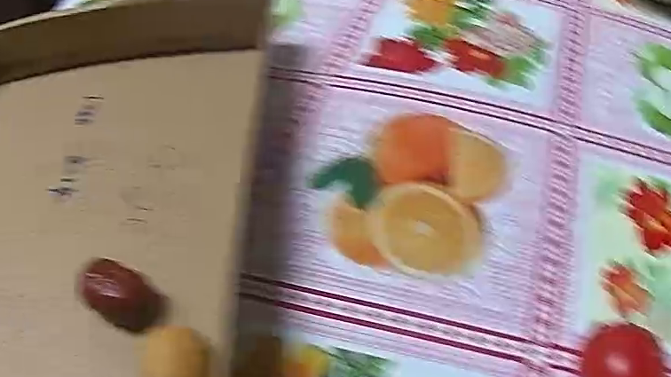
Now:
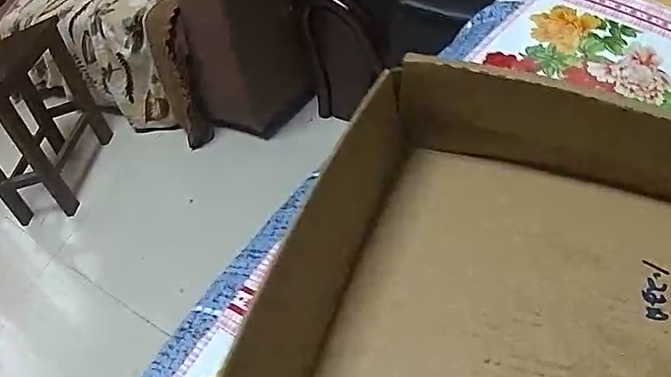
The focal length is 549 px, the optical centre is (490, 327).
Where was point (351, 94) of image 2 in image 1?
hidden
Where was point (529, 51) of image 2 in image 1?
[80, 7]
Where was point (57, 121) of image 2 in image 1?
out of view
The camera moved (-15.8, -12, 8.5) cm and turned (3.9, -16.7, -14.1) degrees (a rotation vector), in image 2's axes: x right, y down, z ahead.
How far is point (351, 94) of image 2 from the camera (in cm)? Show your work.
Same point in image 1: hidden, so can't triangulate
Depth by eye ≈ 124.4 cm
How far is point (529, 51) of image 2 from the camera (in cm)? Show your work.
Same point in image 1: (80, 7)
Lens distortion: too large to triangulate
Depth by eye ≈ 24.1 cm
